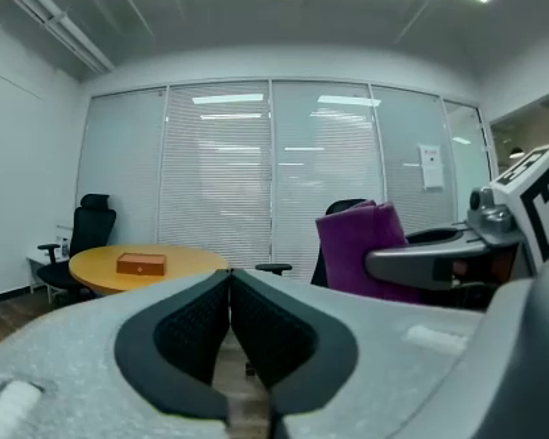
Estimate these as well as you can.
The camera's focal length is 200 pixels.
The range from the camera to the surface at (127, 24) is 1.4 meters.
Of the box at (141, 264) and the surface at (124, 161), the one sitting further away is the surface at (124, 161).
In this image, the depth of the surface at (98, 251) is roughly 1.1 meters.
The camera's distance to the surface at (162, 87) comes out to 1.7 meters.
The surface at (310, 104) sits 1.9 meters from the camera.
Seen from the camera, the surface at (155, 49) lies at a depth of 1.6 meters.
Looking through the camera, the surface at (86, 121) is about 1.6 meters away.
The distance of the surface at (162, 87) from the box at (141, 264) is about 1.9 meters.
